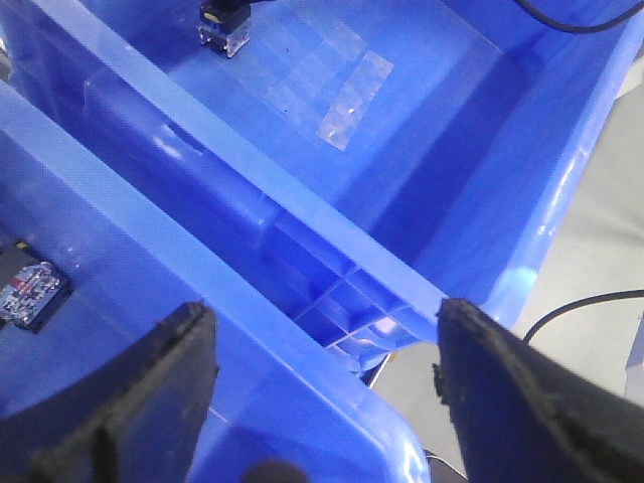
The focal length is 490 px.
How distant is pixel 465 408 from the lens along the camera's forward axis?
10.3 cm

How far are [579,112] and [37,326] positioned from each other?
35.0 centimetres

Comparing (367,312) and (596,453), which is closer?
(596,453)

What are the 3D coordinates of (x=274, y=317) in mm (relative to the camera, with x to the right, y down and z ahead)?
(-18, 37, 184)

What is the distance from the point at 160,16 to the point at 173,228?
0.907ft

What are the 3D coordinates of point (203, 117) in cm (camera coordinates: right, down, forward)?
(-5.0, -4.3, 20.8)

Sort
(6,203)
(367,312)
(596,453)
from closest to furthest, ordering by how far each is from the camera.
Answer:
(596,453) → (367,312) → (6,203)

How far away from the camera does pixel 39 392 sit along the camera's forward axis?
0.288 m

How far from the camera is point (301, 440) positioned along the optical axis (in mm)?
236

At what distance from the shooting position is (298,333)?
0.184 m

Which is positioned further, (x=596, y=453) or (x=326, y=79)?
(x=326, y=79)

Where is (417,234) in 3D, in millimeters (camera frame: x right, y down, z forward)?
(79, 13, 411)

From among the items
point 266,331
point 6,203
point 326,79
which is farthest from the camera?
point 326,79

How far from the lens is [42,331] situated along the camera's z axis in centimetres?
30.1

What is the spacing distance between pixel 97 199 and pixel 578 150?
24.9 cm

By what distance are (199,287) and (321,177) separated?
0.238 m

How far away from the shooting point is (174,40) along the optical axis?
42.6 cm

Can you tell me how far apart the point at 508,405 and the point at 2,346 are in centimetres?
30.5

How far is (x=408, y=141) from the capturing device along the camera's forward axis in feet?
1.484

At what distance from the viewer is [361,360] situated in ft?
1.022

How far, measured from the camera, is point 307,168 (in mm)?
407

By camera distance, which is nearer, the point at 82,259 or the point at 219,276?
the point at 219,276

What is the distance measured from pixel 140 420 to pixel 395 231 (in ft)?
1.124
